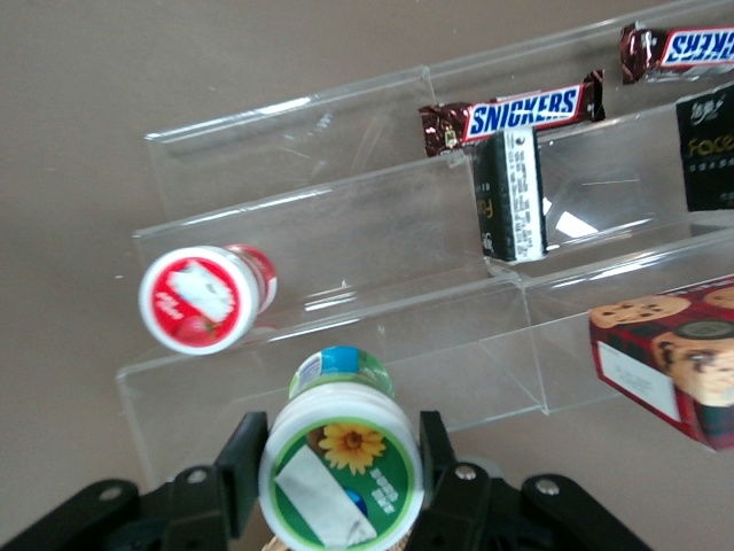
### Checking: how far is the point at (198, 232) from my camera right now? Reply in plain English.
From where the picture was taken, the point at (198, 232) is about 305mm away.

### Checking: how far is the point at (186, 117) from my camera right now? Reply in plain English.
From where the picture was taken, the point at (186, 117) is about 375mm away.

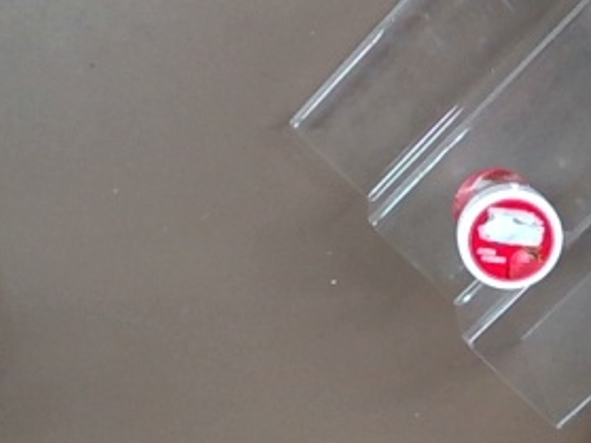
### Checking: how far is the point at (138, 418) from my camera right now? Reply in plain English.
From where the picture was taken, the point at (138, 418) is about 660mm away.

### Checking: how far is the point at (111, 359) from my camera right now? Reply in plain English.
From where the picture was taken, the point at (111, 359) is about 653mm away.

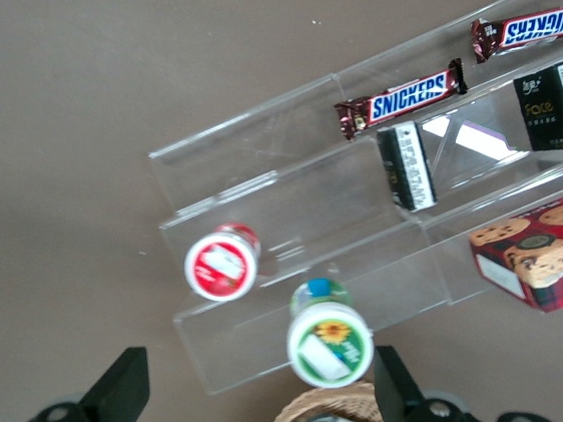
### Checking: how far is the point at (108, 100) from my camera right now? Reply in plain English.
From where the picture was taken, the point at (108, 100) is about 467mm away.

### Checking: how far is the point at (227, 104) from my camera right now? Reply in plain English.
From where the picture was taken, the point at (227, 104) is about 464mm away.

